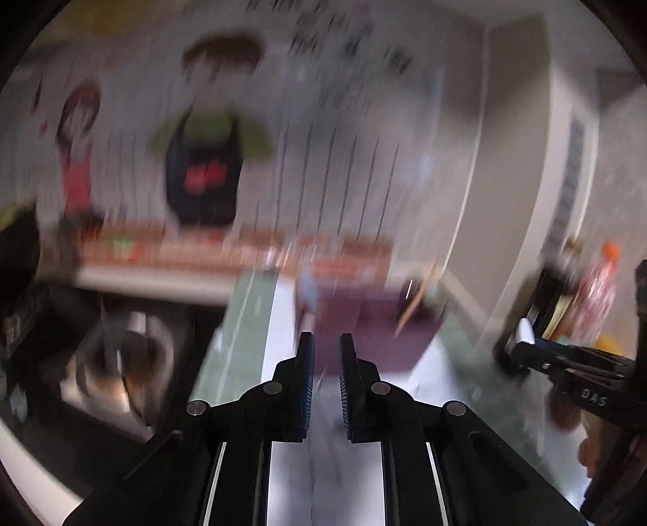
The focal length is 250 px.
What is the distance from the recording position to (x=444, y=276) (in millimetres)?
542

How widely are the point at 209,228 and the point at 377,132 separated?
0.373 metres

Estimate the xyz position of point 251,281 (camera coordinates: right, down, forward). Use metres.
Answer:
(-0.143, 0.014, 0.470)

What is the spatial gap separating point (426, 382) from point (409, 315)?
0.377 feet

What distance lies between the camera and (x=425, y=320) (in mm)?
321

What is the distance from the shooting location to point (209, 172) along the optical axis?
0.400 meters

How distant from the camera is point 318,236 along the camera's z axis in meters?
0.488

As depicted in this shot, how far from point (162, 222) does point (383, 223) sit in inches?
18.22

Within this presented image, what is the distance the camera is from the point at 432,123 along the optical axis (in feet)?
1.268

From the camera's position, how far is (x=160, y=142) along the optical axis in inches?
13.88

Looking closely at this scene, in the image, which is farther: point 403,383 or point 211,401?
point 403,383

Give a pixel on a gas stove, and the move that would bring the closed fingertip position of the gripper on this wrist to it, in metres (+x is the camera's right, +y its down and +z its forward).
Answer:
(121, 356), offset (-0.275, 0.078, 0.109)

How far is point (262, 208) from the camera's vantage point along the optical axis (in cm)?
44.8

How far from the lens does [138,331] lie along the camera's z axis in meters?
0.285

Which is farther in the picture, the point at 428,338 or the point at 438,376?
the point at 438,376

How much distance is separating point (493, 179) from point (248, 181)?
1.541 feet

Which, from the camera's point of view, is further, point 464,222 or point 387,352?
point 464,222

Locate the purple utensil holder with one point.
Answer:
(376, 324)

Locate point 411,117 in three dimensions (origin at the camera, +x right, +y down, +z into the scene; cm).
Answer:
(16.3, -29.3, 38.1)
